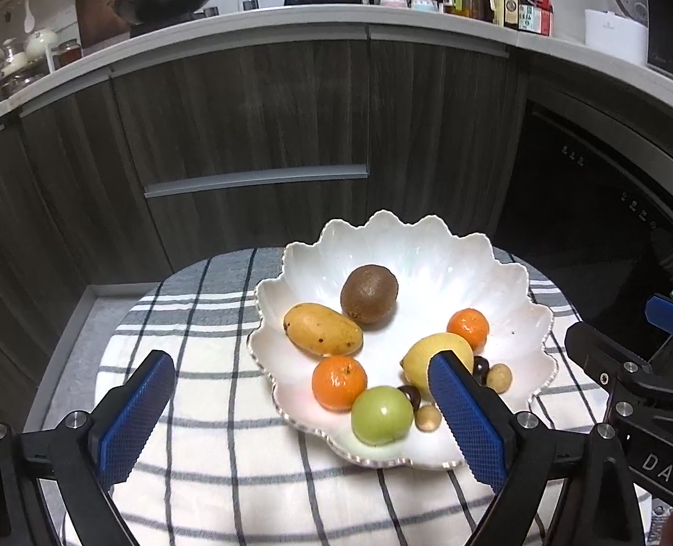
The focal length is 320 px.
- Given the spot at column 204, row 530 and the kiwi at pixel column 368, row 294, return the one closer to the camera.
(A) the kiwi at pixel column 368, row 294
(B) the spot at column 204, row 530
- (B)
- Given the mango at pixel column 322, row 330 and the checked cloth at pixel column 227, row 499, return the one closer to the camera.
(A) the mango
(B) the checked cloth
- (B)
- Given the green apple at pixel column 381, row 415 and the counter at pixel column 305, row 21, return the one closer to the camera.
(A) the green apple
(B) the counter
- (A)
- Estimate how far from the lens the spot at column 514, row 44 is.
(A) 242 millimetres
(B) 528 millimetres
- (B)
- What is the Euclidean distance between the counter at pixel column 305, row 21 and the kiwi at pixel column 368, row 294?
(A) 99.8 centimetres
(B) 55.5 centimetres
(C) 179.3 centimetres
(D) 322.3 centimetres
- (B)
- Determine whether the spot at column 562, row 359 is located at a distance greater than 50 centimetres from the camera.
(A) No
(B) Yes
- (A)
